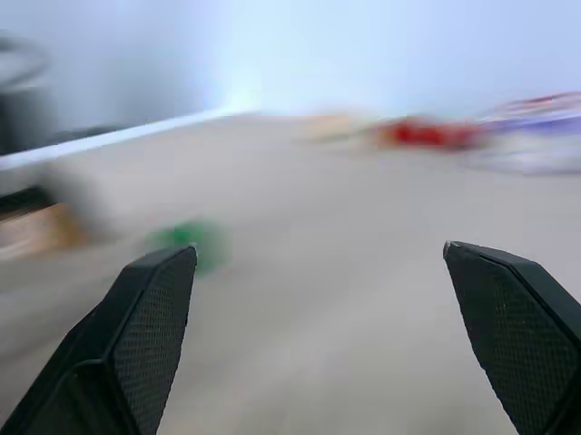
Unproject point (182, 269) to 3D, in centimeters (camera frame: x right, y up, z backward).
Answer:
(-2.6, -1.3, -9.0)

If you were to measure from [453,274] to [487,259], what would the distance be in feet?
0.06

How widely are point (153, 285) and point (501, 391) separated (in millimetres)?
76

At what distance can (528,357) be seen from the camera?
6.7cm

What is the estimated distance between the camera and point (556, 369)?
2.39 inches

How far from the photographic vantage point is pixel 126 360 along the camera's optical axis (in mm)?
60

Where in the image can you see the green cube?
[192, 243]

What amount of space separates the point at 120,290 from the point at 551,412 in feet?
0.26

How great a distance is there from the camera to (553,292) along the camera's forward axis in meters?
0.07

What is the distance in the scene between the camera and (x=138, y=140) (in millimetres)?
823

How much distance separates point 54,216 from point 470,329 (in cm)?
37.5

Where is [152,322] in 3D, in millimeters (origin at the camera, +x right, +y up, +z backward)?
(-26, -21, -70)

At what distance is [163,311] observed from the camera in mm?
76

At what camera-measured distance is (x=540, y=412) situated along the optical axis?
0.06m

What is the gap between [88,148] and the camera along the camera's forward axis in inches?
31.44
